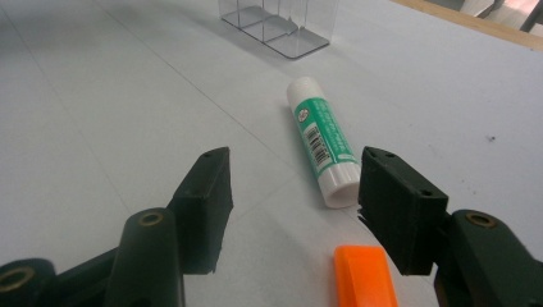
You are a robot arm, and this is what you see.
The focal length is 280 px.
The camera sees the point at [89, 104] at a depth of 8.7 inches.
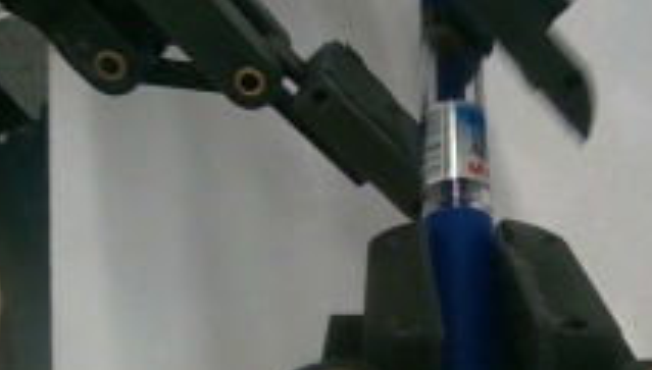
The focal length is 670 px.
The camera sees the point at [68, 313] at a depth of 8.0 inches.
